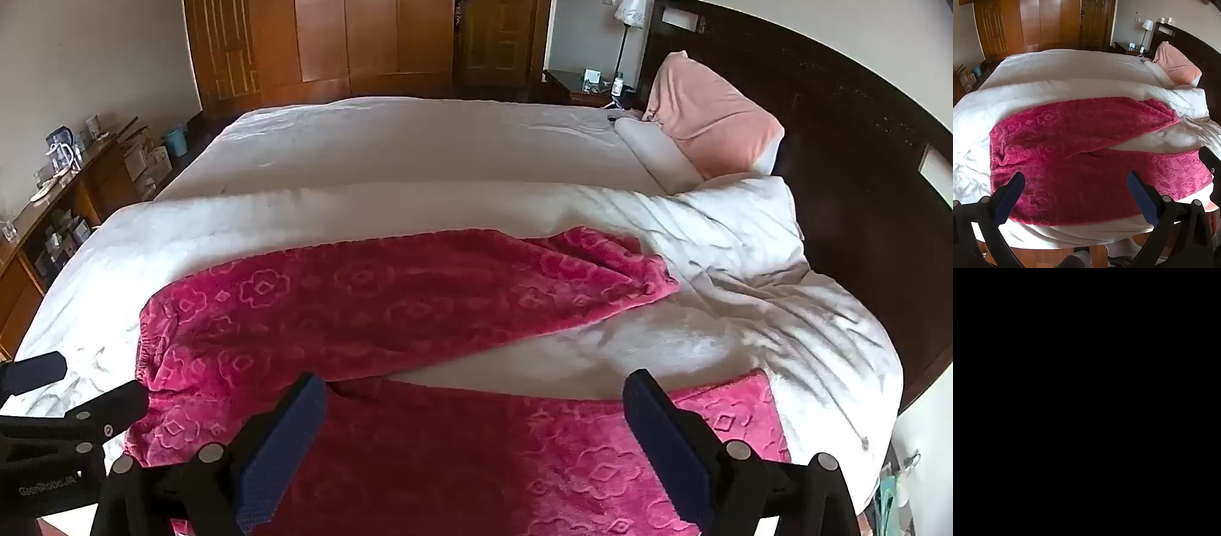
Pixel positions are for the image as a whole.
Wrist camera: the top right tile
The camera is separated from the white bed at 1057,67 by 0.998 meters.
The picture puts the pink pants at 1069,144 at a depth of 0.411 meters.
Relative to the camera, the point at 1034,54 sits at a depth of 1.200 meters.
